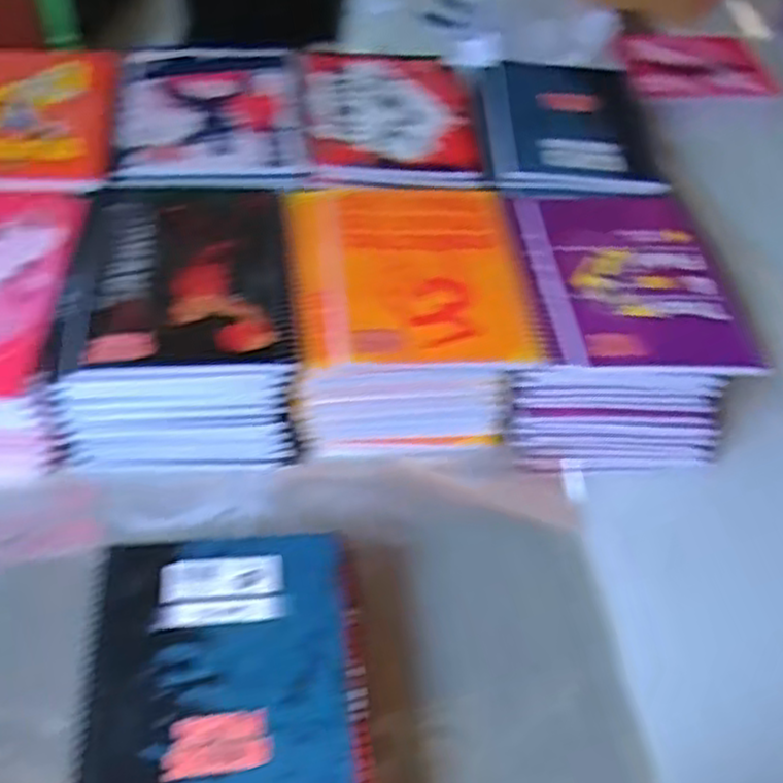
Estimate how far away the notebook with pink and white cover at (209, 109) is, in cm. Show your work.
Edges: (114, 128), (303, 128)
Real size ≈ 17.4 cm
Size in pixels = 303 − 114 = 189 px
Focal length ≈ 790 px
Distance = focal length × real size ÷ size in pixels = 790 × 17.4 ÷ 189 = 72.7 cm
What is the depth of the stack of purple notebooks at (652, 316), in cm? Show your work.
Edges: (636, 196), (636, 468)
Real size ≈ 23.1 cm
Size in pixels = 468 − 196 = 272 px
Distance = focal length × real size ÷ size in pixels = 790 × 23.1 ÷ 272 = 67.1 cm
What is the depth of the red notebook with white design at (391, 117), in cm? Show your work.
Edges: (304, 117), (475, 118)
Real size ≈ 16.3 cm
Size in pixels = √((475 − 304)² + (118 − 117)²) = 171 px
Distance = focal length × real size ÷ size in pixels = 790 × 16.3 ÷ 171 = 75.3 cm
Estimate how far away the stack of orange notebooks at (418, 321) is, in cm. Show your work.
Edges: (416, 189), (416, 450)
Real size ≈ 21.5 cm
Size in pixels = 450 − 189 = 261 px
Distance = focal length × real size ÷ size in pixels = 790 × 21.5 ÷ 261 = 65.1 cm
